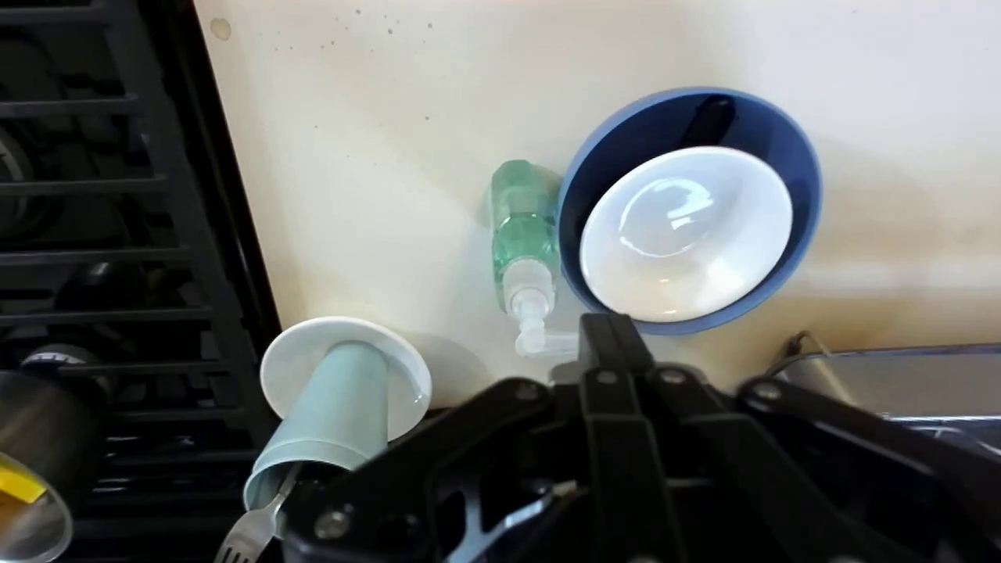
<question>Locate the white saucer at <292, 359> first; is the white bowl at <688, 234> on its left or right side in the image?</question>
<answer>Right</answer>
<question>Quick one: the white bowl at <688, 234> narrower than 0.069 m?</question>
<answer>Nope</answer>
<question>With the white bowl at <688, 234> as the reference, is the white soap nozzle to its left or right in the image?</question>
<answer>Left</answer>
<question>In the image, is the white saucer at <292, 359> down or up with respect to the white bowl at <688, 234>?</question>
<answer>Down</answer>
